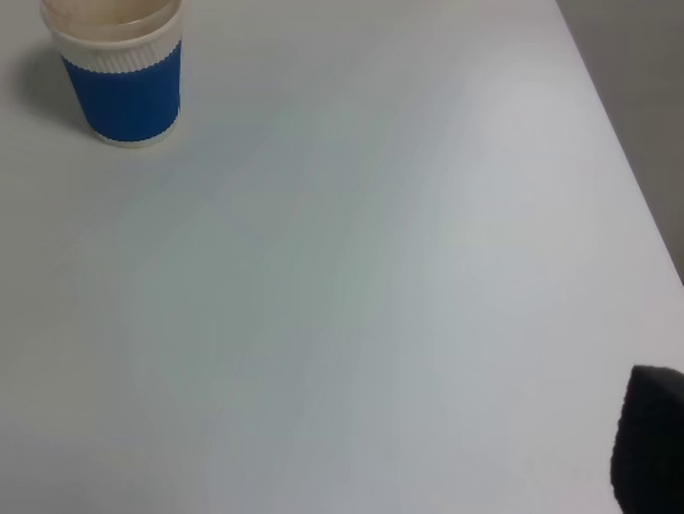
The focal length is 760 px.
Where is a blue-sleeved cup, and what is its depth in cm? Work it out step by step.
Location: (110, 1)
Edges: (58, 49), (181, 49)
Size in the image = 181 - 58 = 123 px
Actual size: about 6.6 cm
Distance = focal length * actual size / size in the image = 760 * 6.6 / 123 = 40.8 cm
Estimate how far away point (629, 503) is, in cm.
11.8
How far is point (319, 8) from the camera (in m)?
0.552
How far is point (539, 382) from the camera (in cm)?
36.9
